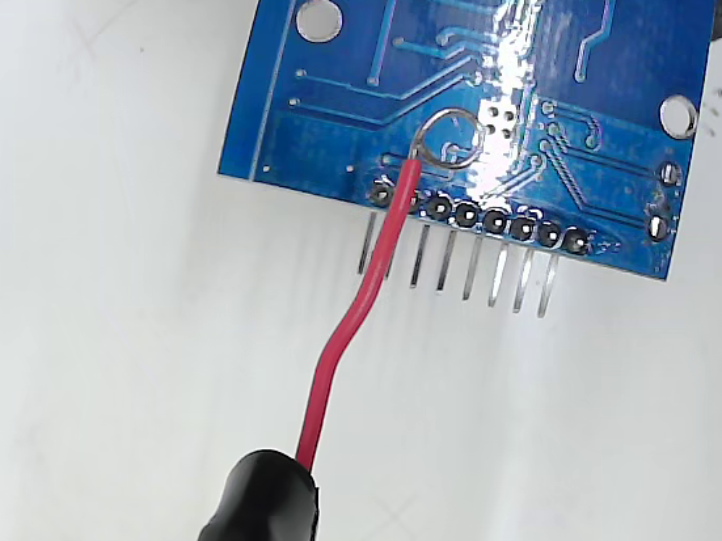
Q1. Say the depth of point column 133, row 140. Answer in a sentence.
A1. Point column 133, row 140 sits 0.241 m from the camera.

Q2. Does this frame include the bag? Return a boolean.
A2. false

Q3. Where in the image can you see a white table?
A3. column 60, row 366

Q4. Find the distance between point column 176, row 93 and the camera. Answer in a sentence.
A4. The camera is separated from point column 176, row 93 by 0.241 m.

